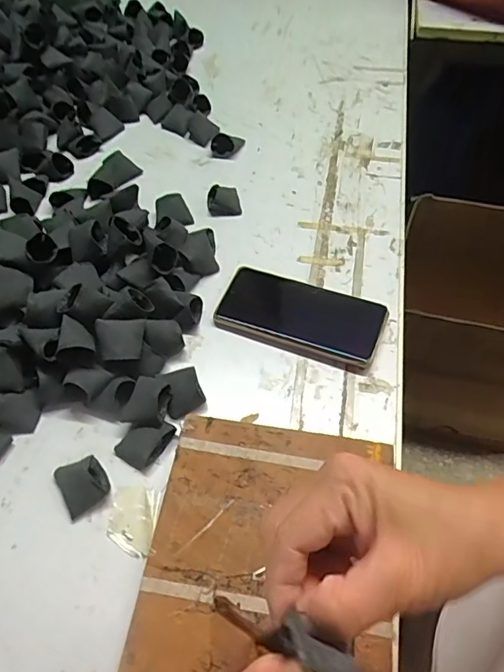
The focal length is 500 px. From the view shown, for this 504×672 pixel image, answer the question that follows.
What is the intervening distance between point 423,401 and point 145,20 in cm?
92.1

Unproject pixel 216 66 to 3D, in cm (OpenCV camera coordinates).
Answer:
(-5.6, -42.9, 79.0)

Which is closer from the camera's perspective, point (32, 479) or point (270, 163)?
point (32, 479)

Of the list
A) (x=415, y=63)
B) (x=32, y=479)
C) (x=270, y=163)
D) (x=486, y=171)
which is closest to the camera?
(x=32, y=479)

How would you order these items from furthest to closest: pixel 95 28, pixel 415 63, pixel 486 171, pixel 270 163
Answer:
1. pixel 486 171
2. pixel 415 63
3. pixel 95 28
4. pixel 270 163

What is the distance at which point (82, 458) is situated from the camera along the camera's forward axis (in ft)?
1.397

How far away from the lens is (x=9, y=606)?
14.46 inches

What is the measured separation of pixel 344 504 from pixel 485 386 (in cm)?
90.6

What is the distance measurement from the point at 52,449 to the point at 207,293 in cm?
21.8

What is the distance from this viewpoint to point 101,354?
44.4cm

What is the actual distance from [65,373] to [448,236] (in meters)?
0.935

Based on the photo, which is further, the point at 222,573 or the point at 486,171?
the point at 486,171

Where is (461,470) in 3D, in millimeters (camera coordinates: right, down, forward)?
(501, 323, 1190)

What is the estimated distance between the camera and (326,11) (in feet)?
2.750

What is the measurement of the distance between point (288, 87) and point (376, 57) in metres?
0.159

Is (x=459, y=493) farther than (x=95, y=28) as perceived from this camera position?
No

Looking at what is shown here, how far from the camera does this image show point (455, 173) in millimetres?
1277

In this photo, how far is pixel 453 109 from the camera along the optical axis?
1.044 m

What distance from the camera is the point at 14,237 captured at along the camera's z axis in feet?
1.703

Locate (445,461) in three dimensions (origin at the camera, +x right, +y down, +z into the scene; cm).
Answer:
(46.8, 30.2, 120.1)

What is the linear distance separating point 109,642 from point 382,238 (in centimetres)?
46.8

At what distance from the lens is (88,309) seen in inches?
17.49

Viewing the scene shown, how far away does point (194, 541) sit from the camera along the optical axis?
37.6 cm
